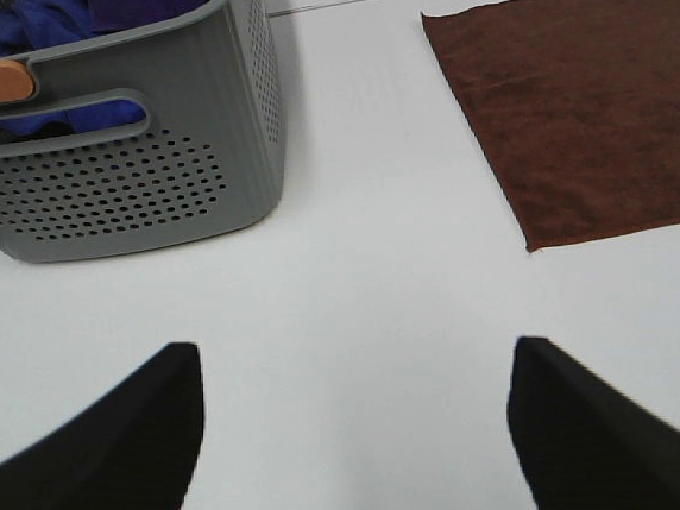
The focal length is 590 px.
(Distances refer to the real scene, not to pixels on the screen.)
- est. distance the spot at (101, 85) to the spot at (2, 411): 23.3 cm.
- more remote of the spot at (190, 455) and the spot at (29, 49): The spot at (29, 49).
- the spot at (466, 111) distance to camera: 53.8 cm.
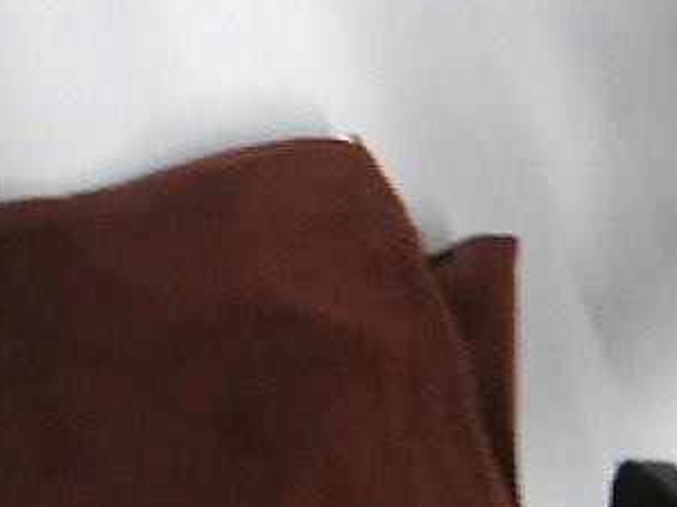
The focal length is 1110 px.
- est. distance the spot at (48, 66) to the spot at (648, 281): 18.2 cm.
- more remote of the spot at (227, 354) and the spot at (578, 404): The spot at (578, 404).
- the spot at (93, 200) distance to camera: 25.2 cm.
